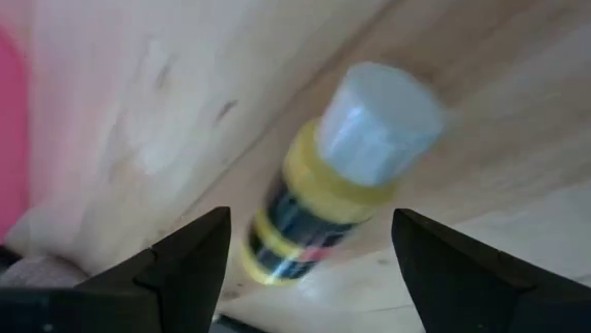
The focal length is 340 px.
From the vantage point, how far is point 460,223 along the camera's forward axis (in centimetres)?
13.4

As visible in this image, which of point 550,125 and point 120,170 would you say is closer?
point 550,125

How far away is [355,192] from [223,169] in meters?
0.081

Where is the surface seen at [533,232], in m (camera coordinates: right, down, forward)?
(0.086, 0.024, 0.126)

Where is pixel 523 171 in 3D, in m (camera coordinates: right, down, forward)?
(0.072, 0.002, 0.109)

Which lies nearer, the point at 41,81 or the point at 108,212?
the point at 41,81

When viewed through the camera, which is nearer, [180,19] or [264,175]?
[180,19]

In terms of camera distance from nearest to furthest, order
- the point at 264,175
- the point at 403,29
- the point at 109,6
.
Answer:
the point at 403,29 → the point at 109,6 → the point at 264,175

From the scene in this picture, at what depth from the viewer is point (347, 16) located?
0.092 m

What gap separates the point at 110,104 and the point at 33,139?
8.9 centimetres

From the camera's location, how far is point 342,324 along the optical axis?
240 millimetres

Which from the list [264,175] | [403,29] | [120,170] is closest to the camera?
[403,29]

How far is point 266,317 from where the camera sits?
0.281 meters

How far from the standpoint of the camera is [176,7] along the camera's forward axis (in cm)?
10.6

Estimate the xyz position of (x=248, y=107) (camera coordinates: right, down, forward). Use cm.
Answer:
(-1.8, -2.2, 12.7)

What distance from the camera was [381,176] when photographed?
3.63 inches

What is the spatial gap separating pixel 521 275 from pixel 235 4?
0.323 feet

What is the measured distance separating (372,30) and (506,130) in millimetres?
49

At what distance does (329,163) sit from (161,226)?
6.67 inches

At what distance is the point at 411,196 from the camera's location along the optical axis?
13.2 centimetres

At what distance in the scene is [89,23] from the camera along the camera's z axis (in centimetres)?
12.2

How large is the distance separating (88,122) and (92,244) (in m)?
0.180

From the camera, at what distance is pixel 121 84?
0.140 meters
